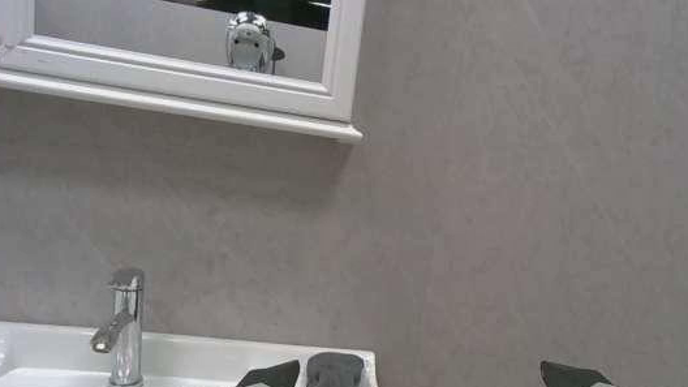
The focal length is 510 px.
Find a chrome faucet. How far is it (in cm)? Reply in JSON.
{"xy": [120, 335], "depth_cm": 74.0}
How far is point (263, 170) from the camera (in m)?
0.799
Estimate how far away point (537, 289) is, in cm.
89.2
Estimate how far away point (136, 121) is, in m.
0.771
